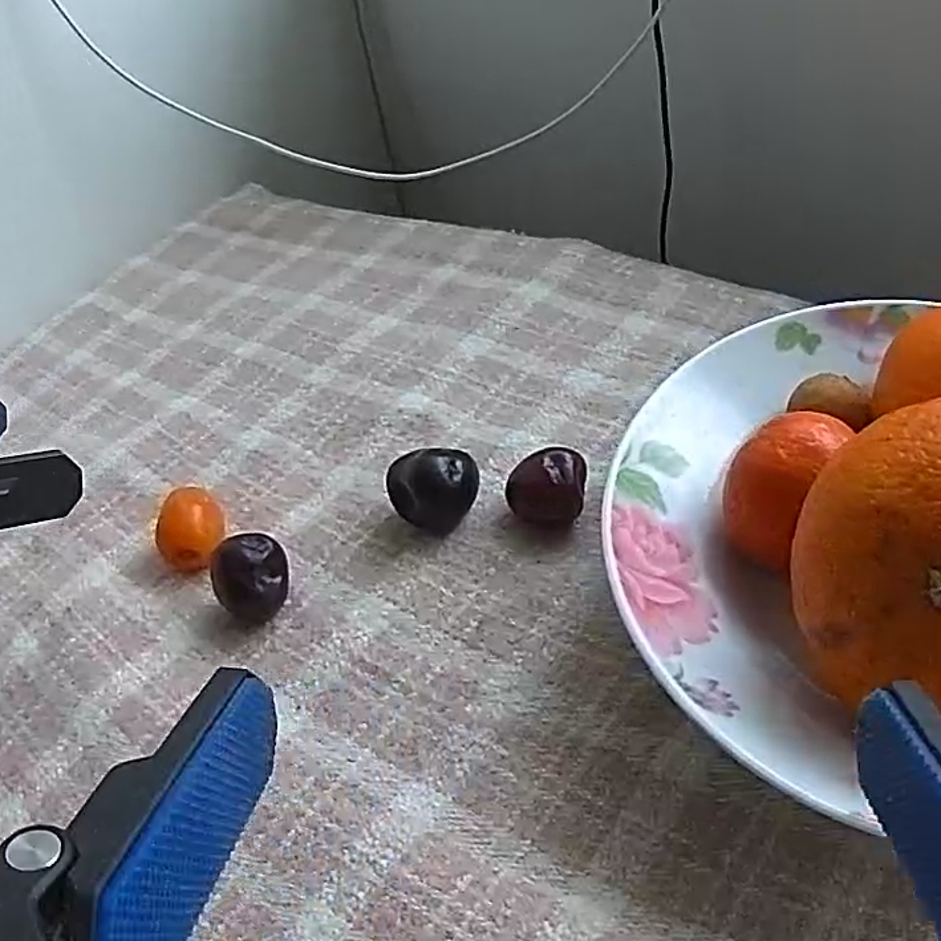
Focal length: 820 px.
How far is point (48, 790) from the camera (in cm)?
18.3
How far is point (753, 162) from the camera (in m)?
0.41
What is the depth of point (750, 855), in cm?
16.1
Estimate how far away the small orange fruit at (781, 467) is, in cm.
19.8
